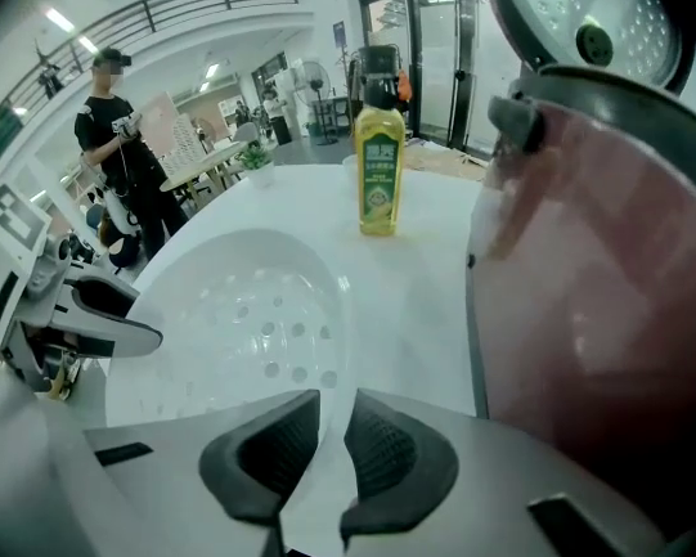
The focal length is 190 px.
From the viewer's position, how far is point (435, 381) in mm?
139

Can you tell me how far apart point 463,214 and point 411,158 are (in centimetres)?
248.7

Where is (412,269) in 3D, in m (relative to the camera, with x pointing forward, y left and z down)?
(0.215, -0.073, -0.011)

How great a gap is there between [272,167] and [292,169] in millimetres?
79

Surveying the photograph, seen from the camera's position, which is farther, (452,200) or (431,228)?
(452,200)

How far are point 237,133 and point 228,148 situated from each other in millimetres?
1140

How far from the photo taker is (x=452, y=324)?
6.66 inches

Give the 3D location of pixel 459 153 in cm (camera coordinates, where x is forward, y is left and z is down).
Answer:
(229.1, -157.0, -174.8)

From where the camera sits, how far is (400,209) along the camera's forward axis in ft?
0.965

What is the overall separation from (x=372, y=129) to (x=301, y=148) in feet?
12.060

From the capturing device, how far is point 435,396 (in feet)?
0.431

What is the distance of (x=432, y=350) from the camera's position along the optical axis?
0.156 meters

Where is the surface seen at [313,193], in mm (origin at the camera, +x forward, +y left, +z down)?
(347, 64, -160)

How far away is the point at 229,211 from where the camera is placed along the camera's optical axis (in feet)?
1.126

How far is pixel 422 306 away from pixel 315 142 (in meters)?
3.955

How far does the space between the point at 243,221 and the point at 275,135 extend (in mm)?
4805

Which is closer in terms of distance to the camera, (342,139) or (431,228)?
(431,228)

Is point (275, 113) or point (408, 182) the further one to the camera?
point (275, 113)

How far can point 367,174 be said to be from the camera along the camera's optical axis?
0.194 metres

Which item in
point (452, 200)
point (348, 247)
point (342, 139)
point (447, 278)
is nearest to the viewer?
point (447, 278)

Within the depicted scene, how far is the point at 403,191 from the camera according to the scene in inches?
12.99

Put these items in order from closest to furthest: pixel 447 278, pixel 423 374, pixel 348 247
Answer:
1. pixel 423 374
2. pixel 447 278
3. pixel 348 247

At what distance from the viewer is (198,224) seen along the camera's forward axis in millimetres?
330
